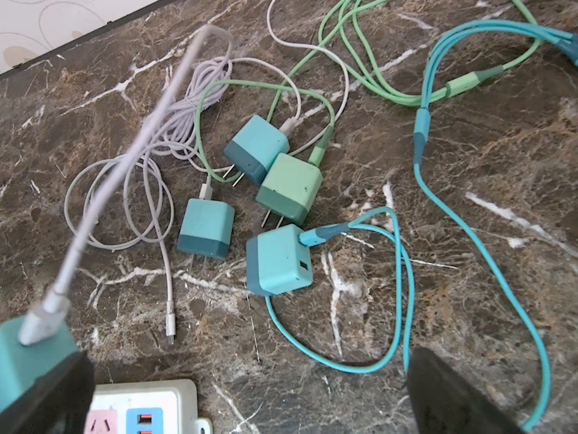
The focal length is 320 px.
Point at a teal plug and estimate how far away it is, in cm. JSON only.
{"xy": [207, 226], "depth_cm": 27.8}
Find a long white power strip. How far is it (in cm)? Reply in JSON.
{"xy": [146, 431], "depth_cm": 24.3}
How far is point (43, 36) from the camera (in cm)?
49.4
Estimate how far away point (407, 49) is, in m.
0.287
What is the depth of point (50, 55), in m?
0.490
